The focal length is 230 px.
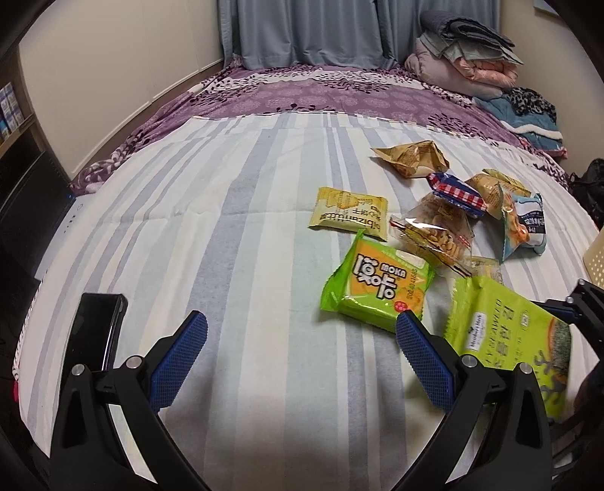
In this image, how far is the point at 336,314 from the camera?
0.538 ft

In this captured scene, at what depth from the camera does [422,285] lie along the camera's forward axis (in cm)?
14.8

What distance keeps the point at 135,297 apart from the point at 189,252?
0.07 metres

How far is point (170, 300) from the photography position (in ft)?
0.57

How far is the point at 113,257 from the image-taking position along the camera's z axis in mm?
207

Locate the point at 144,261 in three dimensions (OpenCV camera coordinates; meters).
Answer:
(-0.159, 0.015, 0.201)

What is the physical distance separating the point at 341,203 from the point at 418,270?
0.10 m

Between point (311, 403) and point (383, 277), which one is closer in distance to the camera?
point (311, 403)

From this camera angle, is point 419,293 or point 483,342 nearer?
point 483,342

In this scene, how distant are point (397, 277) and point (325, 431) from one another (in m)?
0.12

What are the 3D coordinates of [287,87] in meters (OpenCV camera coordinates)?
(-0.047, -0.641, 0.773)

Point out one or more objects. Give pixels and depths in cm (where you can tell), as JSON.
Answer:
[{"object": "striped bedspread", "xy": [227, 226], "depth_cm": 22.5}, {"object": "yellow basket", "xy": [597, 260]}, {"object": "light-blue bag", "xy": [525, 226]}, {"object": "black phone", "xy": [94, 332]}, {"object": "blue checked wrapper", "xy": [457, 190], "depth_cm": 15.0}, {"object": "green MOKA pack", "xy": [378, 287], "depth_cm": 15.0}]

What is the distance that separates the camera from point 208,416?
11.5 centimetres

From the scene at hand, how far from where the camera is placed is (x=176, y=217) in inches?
9.48

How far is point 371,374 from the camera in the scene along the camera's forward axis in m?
0.13

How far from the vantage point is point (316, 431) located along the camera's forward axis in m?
0.11

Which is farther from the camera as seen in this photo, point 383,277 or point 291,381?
point 383,277

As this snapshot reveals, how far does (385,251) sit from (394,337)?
0.212 feet
